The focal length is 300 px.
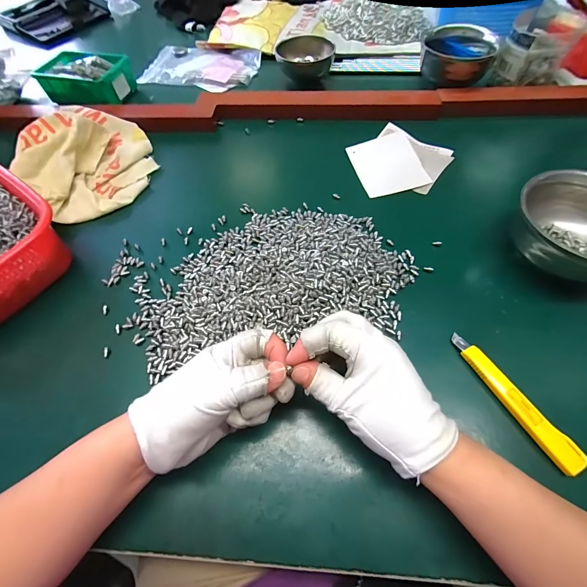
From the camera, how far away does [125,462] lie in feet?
0.626

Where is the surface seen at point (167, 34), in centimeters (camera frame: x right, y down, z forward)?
(-33.3, -68.8, 78.7)

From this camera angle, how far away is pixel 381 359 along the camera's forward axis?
201 millimetres

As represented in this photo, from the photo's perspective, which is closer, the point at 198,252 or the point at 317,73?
the point at 198,252

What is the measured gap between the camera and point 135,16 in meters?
0.799

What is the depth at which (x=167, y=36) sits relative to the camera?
79.0 centimetres

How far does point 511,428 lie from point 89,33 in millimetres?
1168

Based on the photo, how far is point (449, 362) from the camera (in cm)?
28.6

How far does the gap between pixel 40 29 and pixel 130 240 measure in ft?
2.624

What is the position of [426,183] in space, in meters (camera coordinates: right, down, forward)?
(0.181, -0.150, 0.403)

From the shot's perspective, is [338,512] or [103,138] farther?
[103,138]

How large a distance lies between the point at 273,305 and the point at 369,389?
14.3 cm

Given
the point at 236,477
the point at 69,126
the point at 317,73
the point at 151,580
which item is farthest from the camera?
the point at 317,73

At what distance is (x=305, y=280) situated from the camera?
317mm

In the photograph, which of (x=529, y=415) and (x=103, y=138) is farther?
(x=103, y=138)

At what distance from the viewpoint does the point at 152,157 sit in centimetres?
46.1

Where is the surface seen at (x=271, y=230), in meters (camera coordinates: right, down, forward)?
(-0.028, -0.080, 0.377)

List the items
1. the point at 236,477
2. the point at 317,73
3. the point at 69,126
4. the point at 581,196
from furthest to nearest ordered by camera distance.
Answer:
the point at 317,73
the point at 69,126
the point at 581,196
the point at 236,477

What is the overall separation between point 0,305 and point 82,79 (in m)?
0.438

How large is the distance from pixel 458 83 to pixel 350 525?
0.640 metres

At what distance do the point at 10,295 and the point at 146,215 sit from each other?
173 millimetres

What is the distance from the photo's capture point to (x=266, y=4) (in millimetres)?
764

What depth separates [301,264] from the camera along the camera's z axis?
337 millimetres
